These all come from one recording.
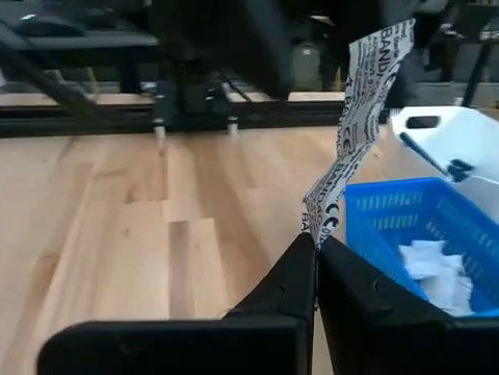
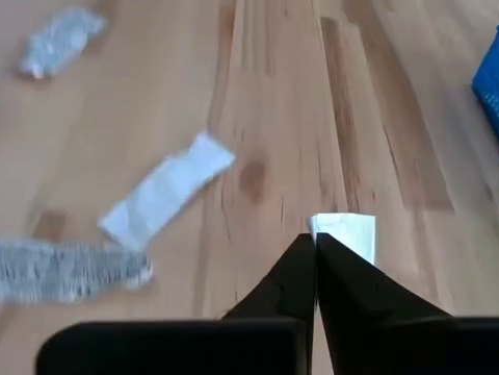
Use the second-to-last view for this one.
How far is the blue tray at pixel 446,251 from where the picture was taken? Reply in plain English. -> The blue tray at pixel 446,251 sits about 0.31 m away.
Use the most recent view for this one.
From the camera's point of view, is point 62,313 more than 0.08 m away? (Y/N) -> Y
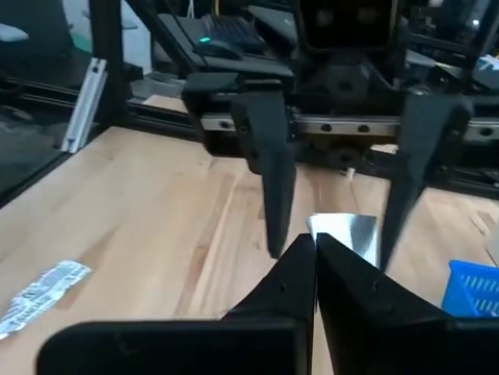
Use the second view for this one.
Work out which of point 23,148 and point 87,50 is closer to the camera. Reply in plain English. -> Point 23,148 is the nearer one.
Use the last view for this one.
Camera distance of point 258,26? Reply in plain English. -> It's about 1.11 m away.
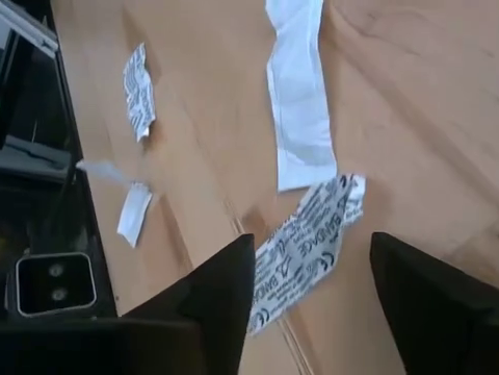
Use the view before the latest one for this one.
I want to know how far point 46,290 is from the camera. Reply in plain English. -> About 0.31 m from the camera.
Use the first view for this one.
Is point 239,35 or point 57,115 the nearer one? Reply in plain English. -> Closer: point 239,35
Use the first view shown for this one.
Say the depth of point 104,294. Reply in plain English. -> About 0.27 m.
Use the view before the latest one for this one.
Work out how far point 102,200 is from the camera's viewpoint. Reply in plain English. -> I'd say 0.43 m.
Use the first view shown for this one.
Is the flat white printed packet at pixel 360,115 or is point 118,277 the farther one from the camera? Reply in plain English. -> Looks like point 118,277.
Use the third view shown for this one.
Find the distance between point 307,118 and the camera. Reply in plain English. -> The camera is 0.18 m from point 307,118.
